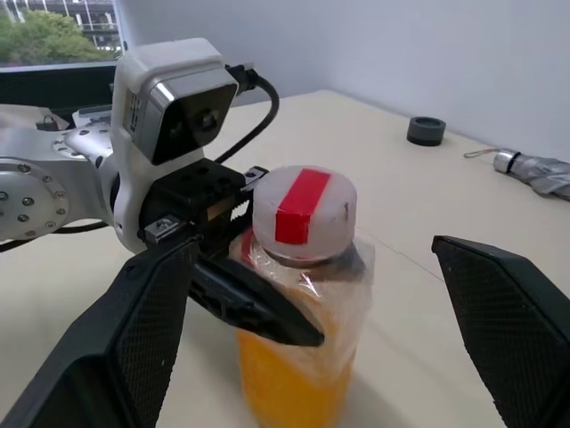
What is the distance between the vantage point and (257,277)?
14.4cm

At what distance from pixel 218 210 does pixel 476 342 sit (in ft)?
0.416

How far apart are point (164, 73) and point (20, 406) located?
126 mm

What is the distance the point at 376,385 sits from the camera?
258 mm

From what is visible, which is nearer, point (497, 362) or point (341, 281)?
point (497, 362)

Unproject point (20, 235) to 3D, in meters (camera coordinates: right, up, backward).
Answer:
(-0.160, -0.013, -0.213)

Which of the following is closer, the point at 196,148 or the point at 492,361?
the point at 492,361

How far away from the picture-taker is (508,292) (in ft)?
0.231

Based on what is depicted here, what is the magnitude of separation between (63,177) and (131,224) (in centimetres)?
6.4

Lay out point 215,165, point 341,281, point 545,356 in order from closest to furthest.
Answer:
point 545,356, point 341,281, point 215,165

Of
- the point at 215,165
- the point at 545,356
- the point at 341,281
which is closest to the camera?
the point at 545,356

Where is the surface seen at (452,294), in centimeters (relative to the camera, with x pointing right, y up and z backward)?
(4.6, -2.1, -9.3)

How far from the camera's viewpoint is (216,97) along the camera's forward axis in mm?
158

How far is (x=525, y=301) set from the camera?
2.59 inches

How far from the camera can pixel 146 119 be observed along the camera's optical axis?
0.148 m

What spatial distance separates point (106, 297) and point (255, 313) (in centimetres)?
7.5

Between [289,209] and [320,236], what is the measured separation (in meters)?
0.016

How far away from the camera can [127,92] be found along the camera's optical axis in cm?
14.7

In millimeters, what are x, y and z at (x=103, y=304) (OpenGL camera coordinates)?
(-33, -17, -65)

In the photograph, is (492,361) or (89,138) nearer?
(492,361)

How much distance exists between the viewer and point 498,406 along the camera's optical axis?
0.241 ft

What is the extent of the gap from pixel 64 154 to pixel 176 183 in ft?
0.283

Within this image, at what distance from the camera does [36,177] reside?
20.4 cm
